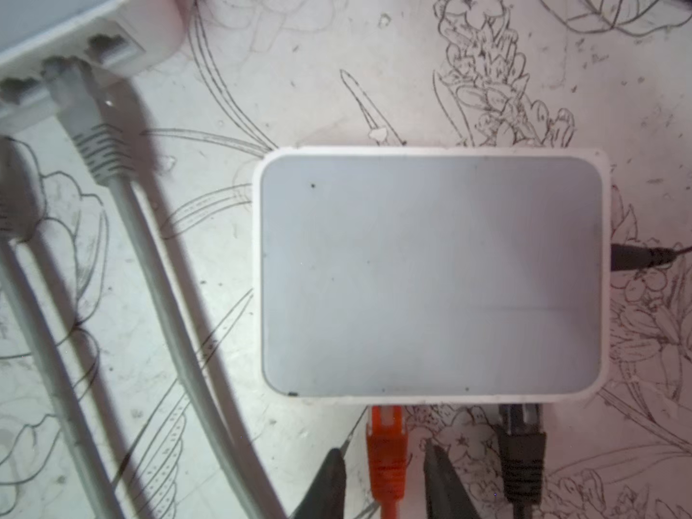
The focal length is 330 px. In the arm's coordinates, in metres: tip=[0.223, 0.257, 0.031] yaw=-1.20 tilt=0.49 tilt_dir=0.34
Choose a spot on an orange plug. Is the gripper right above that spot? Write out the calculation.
Orange plug: pixel (387, 446)
Going straight down, the gripper lands at: (380, 451)
Offset right in the image ≈ 0.001 m
Offset up in the image ≈ 0.001 m
Image right, in the arm's axes = (cos(yaw), sin(yaw)) = (cos(-1.20), sin(-1.20)) = (0.362, -0.932)
Image up, in the arm's axes = (-sin(yaw), cos(yaw)) = (0.932, 0.362)
Move = offset right × image right + offset up × image up = 0.001 × (0.362, -0.932) + 0.001 × (0.932, 0.362) = (0.001, -0.001) m
Target = tip + move = (0.223, 0.257) + (0.001, -0.001) = (0.224, 0.256) m
Length of the move = √(0.001² + (-0.001)²) = 0.001 m
Lined up (within 0.02 m)? 0.001 < 0.02, so yes
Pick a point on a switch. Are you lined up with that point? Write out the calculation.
Switch: pixel (430, 275)
Going straight down, the gripper lands at: (380, 451)
Offset right in the image ≈ 0.014 m
Offset up in the image ≈ 0.052 m
Image right, in the arm's axes = (cos(yaw), sin(yaw)) = (cos(-1.20), sin(-1.20)) = (0.362, -0.932)
Image up, in the arm's axes = (-sin(yaw), cos(yaw)) = (0.932, 0.362)
Move = offset right × image right + offset up × image up = 0.014 × (0.362, -0.932) + 0.052 × (0.932, 0.362) = (0.054, 0.006) m
Target = tip + move = (0.223, 0.257) + (0.054, 0.006) = (0.277, 0.263) m
Length of the move = √(0.054² + 0.006²) = 0.054 m
Lined up (within 0.02 m)? 0.054 ≥ 0.02, so no
